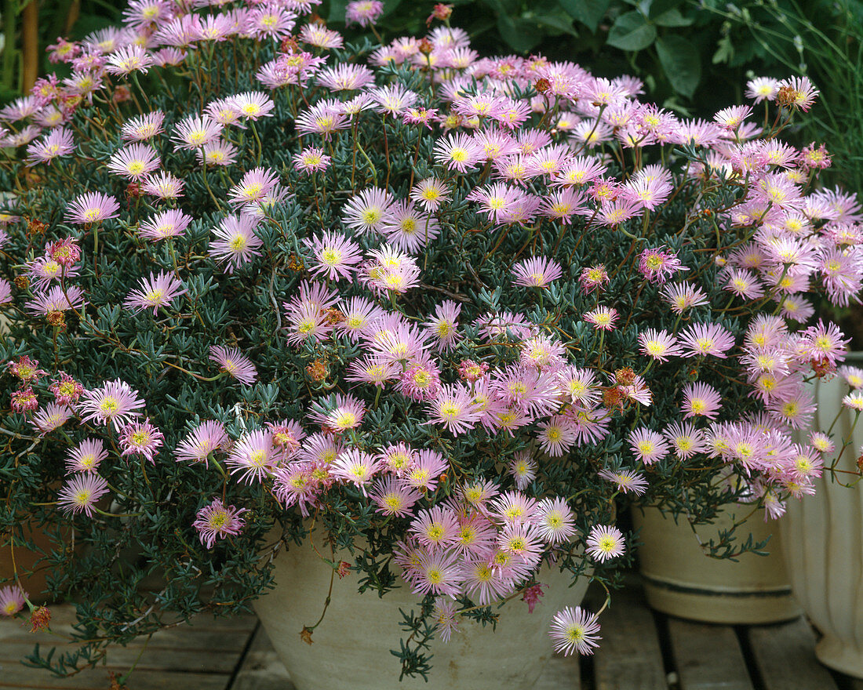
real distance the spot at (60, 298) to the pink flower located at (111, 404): 9.3 cm
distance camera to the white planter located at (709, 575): 115.8 cm
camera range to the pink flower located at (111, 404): 77.4 cm
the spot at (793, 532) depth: 103.1 cm
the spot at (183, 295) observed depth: 82.7 cm
